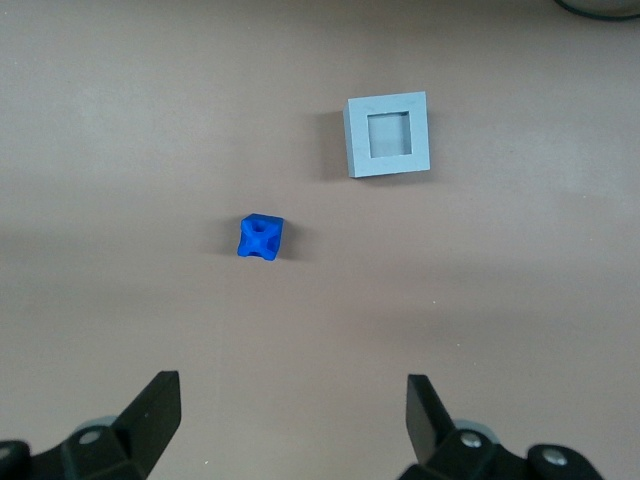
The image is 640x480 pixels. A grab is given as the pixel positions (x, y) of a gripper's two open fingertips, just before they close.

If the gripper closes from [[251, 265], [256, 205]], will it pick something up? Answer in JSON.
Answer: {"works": true}

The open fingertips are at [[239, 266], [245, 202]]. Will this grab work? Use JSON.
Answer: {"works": true}

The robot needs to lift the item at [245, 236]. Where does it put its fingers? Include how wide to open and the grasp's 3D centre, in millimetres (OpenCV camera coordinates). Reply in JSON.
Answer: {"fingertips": [[234, 233], [288, 242]], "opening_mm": 69, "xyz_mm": [-80, -4, 489]}

